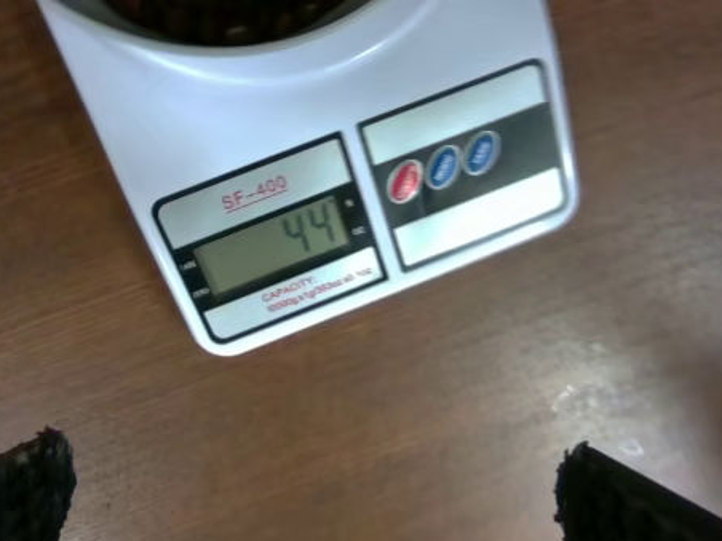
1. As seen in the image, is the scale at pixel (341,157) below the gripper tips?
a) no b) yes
a)
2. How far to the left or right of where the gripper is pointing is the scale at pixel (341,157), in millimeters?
Right by 6 mm.
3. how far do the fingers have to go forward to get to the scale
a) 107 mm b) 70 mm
a)
